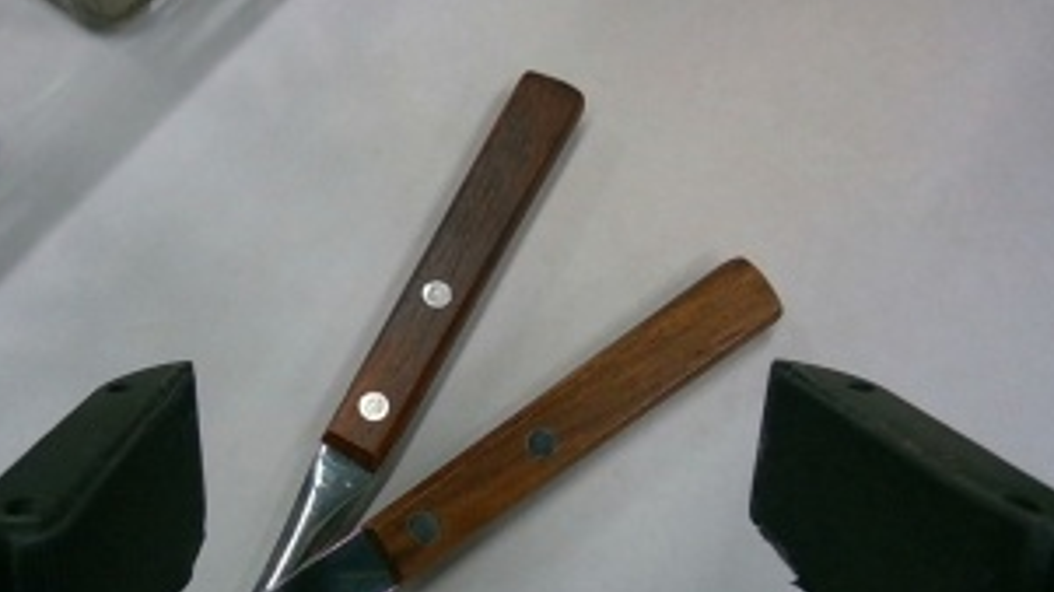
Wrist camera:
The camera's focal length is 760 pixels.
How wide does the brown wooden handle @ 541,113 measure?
That'd be about 1.5 centimeters.

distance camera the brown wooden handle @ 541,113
Roughly 17.1 centimeters from the viewpoint.

